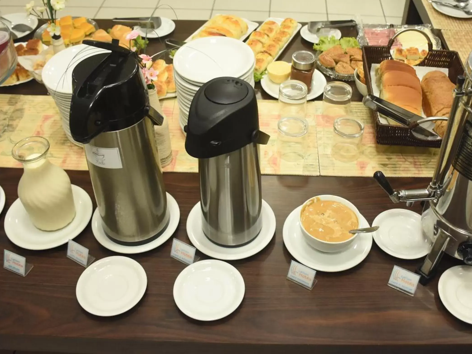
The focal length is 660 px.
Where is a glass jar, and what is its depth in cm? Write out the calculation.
Position in the image: (43, 186)
Opposite edges: (26, 138), (59, 229)
Span in the image = √((59 - 26)² + (229 - 138)²) = 97 px
Actual span ≈ 19.6 cm
Distance = focal length · actual span / span in the image = 660 · 19.6 / 97 = 133.4 cm
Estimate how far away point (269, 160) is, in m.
1.601
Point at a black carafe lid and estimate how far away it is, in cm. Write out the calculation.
Position in the image: (106, 93)
Opposite edges: (87, 142), (122, 47)
Span in the image = √((122 - 87)² + (142 - 47)²) = 101 px
Actual span ≈ 17.9 cm
Distance = focal length · actual span / span in the image = 660 · 17.9 / 101 = 117.0 cm
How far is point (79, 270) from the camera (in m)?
1.322
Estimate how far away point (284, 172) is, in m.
1.564
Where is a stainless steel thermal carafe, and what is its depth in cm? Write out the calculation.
Position in the image: (227, 159)
Opposite edges: (220, 77), (234, 246)
Span in the image = √((234 - 220)² + (246 - 77)²) = 170 px
Actual span ≈ 31.1 cm
Distance = focal length · actual span / span in the image = 660 · 31.1 / 170 = 120.7 cm
